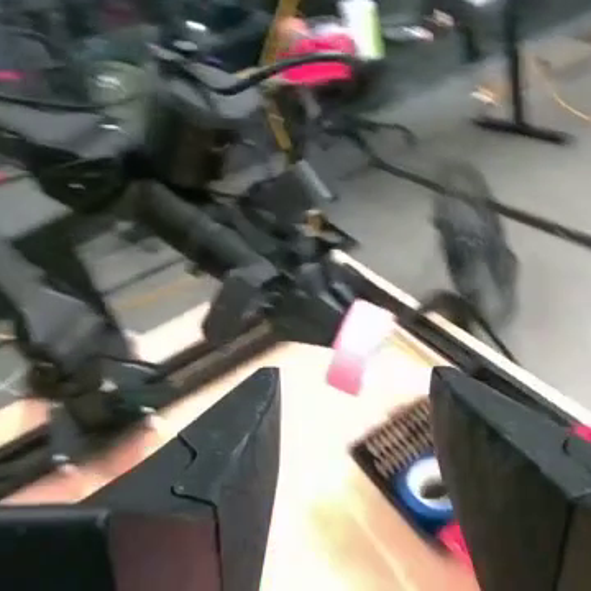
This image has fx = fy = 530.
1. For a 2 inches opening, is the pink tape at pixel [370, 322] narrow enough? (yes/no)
Yes
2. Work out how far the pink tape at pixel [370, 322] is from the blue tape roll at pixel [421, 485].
About 6.3 inches
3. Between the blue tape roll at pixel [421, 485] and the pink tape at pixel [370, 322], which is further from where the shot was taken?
The blue tape roll
